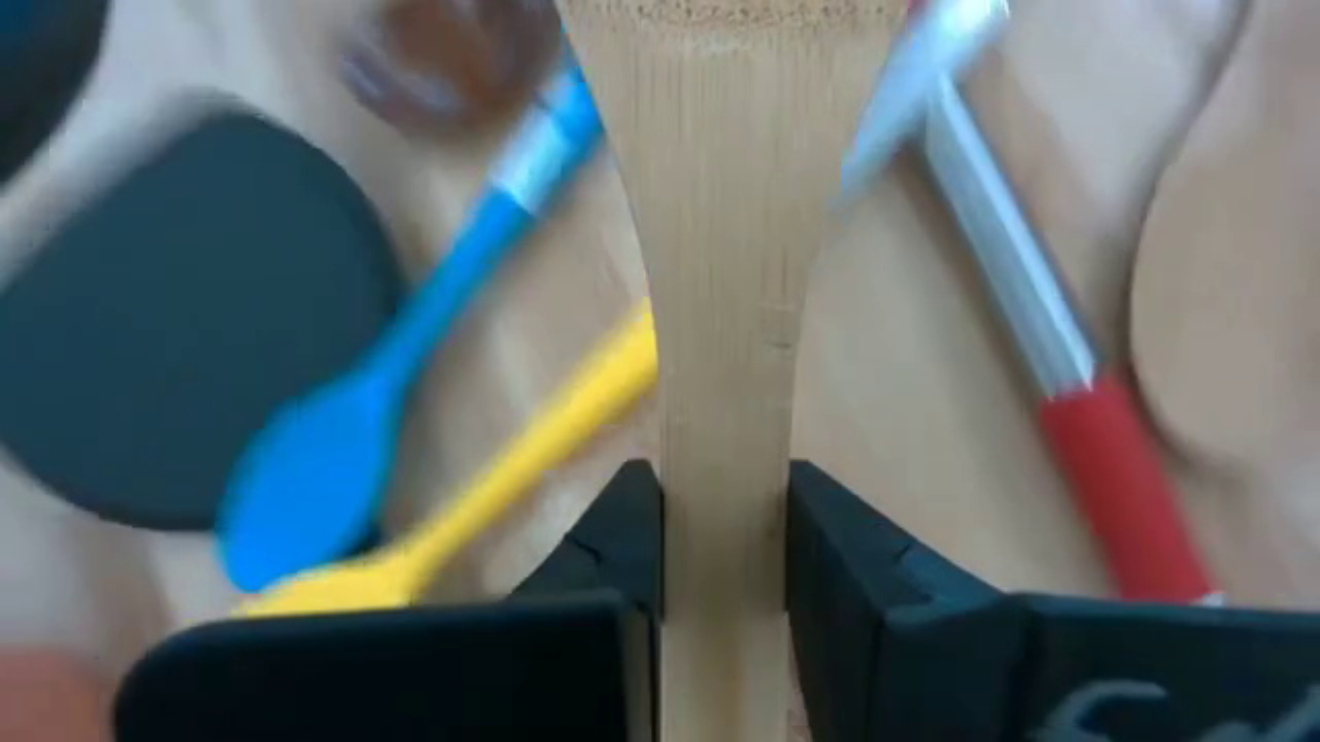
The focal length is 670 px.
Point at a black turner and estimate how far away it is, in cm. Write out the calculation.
Position in the image: (186, 328)
Edge pixels: (44, 481), (326, 158)
Size in the image = sqrt((326 - 44)^2 + (481 - 158)^2) = 429 px
Physical size ≈ 12.6 cm
Depth = focal length * physical size / size in the image = 670 * 12.6 / 429 = 19.7 cm
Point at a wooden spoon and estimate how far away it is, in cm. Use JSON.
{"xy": [720, 268], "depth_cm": 8.9}
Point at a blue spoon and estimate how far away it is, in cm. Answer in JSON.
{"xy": [364, 421], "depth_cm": 18.9}
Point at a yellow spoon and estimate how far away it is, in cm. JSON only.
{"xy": [496, 475], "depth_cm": 17.8}
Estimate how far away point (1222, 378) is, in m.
0.173
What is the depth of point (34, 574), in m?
0.218
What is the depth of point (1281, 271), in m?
0.176
